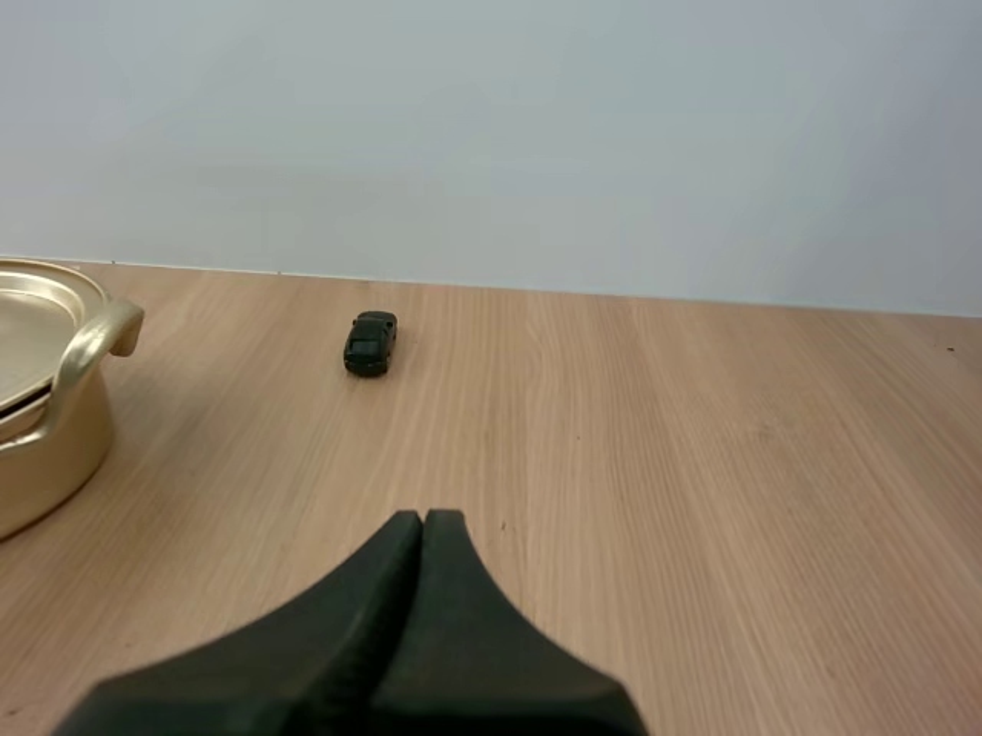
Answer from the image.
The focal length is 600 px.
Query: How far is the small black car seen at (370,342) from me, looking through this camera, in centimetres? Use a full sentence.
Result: The camera sees the small black car seen at (370,342) at a depth of 37.6cm.
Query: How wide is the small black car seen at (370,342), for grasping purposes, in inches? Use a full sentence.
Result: The estimated width of the small black car seen at (370,342) is 1.2in.
